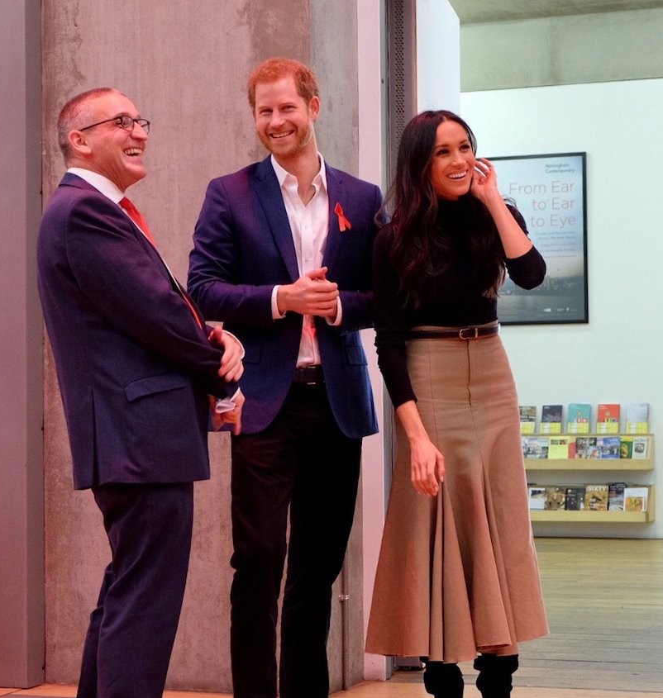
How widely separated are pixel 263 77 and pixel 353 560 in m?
1.66

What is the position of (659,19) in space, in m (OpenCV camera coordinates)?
(2.37, -2.39, 8.71)

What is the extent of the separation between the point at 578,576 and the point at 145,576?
178 inches

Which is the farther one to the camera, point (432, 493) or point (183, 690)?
point (183, 690)

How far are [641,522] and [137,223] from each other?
6.54m

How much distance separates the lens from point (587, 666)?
13.3 feet

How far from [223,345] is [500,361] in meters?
0.66

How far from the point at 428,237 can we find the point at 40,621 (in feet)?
6.56

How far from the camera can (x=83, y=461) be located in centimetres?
234

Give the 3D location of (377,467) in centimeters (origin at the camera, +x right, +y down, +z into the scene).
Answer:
(15, 39, 393)

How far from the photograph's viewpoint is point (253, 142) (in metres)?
3.66

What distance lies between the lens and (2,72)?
3914 millimetres

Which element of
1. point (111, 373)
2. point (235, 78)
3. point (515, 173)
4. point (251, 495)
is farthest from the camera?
point (515, 173)

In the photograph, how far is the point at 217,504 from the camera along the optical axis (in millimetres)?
3708

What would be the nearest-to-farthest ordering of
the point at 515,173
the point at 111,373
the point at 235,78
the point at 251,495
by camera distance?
1. the point at 111,373
2. the point at 251,495
3. the point at 235,78
4. the point at 515,173

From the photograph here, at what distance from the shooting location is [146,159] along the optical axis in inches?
150

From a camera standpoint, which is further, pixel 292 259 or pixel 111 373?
pixel 292 259

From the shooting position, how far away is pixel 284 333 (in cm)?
283

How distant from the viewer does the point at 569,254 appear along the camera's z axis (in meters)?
8.68

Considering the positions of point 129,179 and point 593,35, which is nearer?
point 129,179

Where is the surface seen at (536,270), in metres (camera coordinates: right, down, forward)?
(0.47, -0.18, 2.72)

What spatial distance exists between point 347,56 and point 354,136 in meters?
0.25

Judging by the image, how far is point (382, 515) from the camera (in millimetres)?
3918
